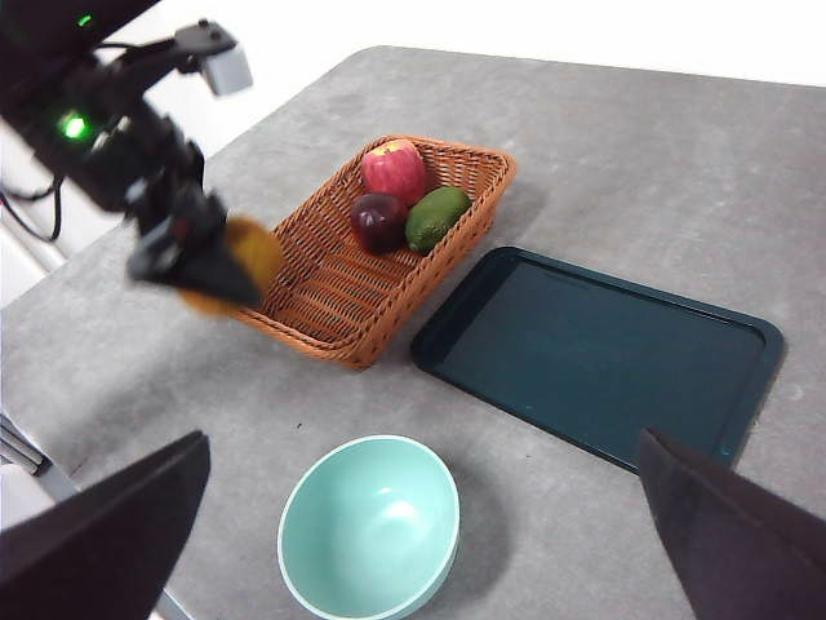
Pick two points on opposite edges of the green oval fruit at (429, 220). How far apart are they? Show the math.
True size ≈ 7.5 cm
Edge pixels: (408, 244), (458, 189)
Size in the image = √((458 - 408)² + (244 - 189)²) = 74 px
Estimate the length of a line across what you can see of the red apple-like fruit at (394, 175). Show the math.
True size ≈ 6.5 cm
Edge pixels: (368, 189), (422, 162)
Size in the image = √((422 - 368)² + (189 - 162)²) = 60 px
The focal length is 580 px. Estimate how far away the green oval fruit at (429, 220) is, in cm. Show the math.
Depth = focal length · true size / size in the image = 580 · 7.5 / 74 = 58.8 cm
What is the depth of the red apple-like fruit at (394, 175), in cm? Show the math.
Depth = focal length · true size / size in the image = 580 · 6.5 / 60 = 62.8 cm
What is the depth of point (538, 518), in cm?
40.2
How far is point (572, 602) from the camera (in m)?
0.362
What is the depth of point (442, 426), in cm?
47.0
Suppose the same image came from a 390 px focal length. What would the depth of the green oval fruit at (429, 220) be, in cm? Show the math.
Depth = focal length · true size / size in the image = 390 · 7.5 / 74 = 39.5 cm
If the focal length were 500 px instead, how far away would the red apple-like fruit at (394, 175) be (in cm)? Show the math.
Depth = focal length · true size / size in the image = 500 · 6.5 / 60 = 54.2 cm
